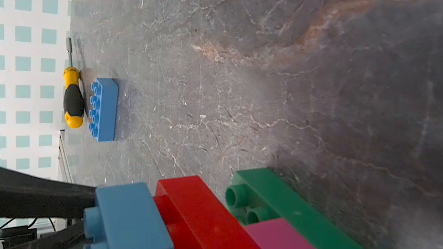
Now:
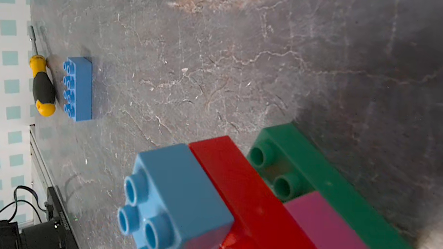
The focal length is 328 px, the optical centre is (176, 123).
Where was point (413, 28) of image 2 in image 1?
out of view
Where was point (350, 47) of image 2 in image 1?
[373, 138]
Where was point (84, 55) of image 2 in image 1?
[112, 77]
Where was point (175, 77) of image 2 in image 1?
[193, 121]
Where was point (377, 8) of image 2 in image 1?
[407, 104]
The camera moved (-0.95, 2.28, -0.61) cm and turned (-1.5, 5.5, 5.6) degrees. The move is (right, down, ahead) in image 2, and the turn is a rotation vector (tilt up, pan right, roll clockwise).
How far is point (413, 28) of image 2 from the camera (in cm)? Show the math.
In image 1: out of view, so can't triangulate
Depth by eye ~ 10.7 cm
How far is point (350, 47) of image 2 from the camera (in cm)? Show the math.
In image 1: (373, 138)
Lens distortion: small, but non-square pixels can throw off triangulation
Depth by eye ~ 12.5 cm
